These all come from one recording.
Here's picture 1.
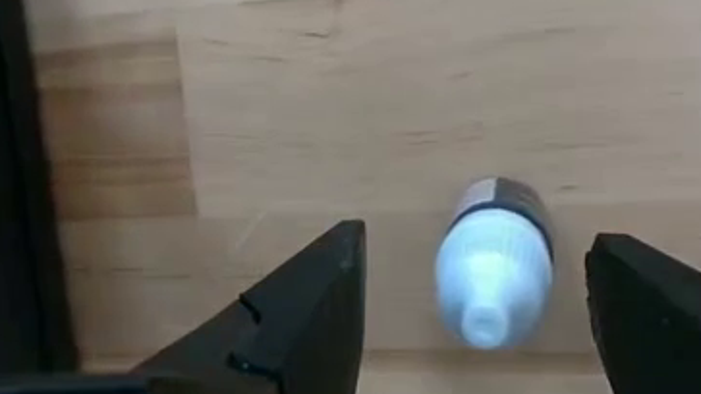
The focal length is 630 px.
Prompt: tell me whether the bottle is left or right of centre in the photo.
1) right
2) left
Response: 1) right

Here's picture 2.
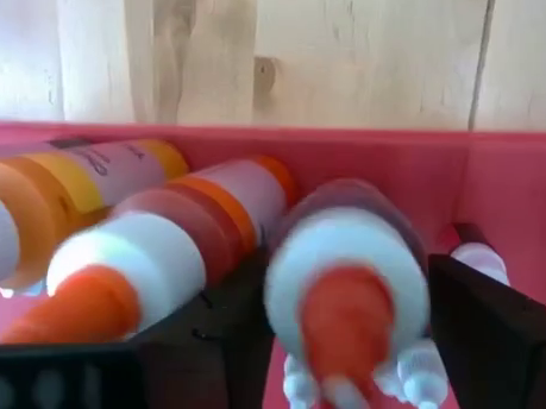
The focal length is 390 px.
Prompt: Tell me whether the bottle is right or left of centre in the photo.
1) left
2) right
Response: 1) left

